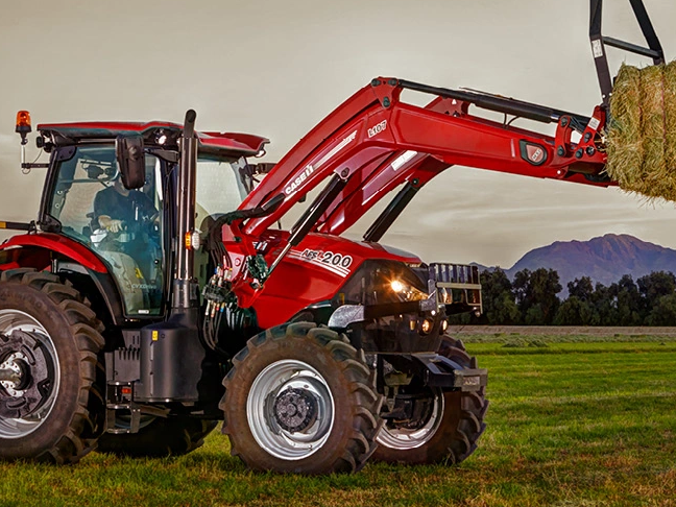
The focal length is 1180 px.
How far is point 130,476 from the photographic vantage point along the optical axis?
9783mm

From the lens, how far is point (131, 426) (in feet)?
32.9

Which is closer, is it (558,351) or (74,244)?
(74,244)

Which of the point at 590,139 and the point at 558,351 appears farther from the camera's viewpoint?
the point at 558,351

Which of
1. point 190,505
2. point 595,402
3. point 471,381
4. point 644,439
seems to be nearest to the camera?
point 190,505

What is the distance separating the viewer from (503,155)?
9.65 m

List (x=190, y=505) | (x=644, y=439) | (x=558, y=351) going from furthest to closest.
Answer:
(x=558, y=351)
(x=644, y=439)
(x=190, y=505)

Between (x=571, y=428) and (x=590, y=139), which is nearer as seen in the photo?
(x=590, y=139)

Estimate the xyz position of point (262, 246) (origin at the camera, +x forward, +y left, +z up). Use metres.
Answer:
(10.54, 0.68, 0.06)

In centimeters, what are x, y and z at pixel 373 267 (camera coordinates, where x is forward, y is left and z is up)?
(1008, -31, -12)

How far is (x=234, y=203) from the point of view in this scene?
1096 cm

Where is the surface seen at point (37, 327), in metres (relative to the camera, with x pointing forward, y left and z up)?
(10.49, 2.67, -0.65)

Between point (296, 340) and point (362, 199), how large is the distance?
2274 mm

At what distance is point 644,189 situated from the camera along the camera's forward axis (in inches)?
354

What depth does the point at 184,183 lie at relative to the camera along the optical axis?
32.8 feet

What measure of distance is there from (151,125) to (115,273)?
136cm

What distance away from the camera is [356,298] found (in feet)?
32.8

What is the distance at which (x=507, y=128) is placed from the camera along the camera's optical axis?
972 centimetres

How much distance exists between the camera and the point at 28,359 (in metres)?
10.4

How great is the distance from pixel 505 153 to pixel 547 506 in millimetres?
2911

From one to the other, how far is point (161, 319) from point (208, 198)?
119 centimetres

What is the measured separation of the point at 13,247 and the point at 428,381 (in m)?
4.08

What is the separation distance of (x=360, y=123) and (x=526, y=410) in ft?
29.6
